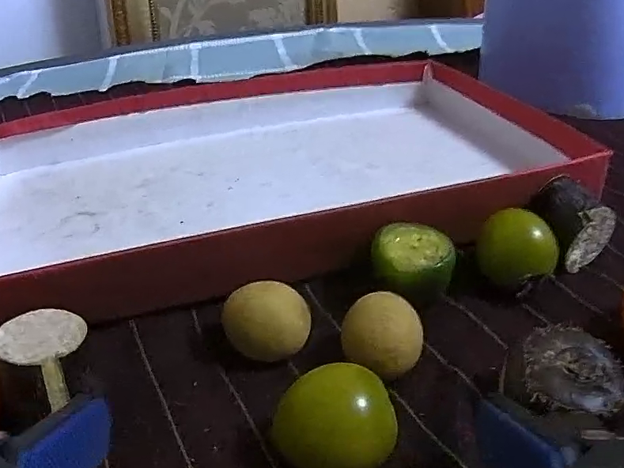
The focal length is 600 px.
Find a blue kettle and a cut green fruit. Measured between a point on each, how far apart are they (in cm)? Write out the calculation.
Blue kettle: at (576, 21), depth ≈ 38.2 cm
Cut green fruit: at (414, 257), depth ≈ 21.5 cm
Gap across the image ≈ 24.3 cm
Depth gap = 38.2 - 21.5 = 16.7 cm
Total distance = sqrt(gap across the image^2 + depth gap^2) = sqrt(24.3^2 + 16.7^2) = 29.5 cm
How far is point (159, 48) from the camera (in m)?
0.632
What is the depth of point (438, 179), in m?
0.315
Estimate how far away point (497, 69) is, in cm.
44.8
